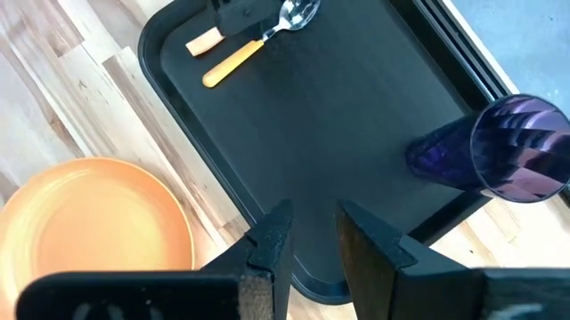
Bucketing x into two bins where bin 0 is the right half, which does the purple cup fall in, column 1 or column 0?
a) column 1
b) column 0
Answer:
b
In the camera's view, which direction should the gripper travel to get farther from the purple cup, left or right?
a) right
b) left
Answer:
b
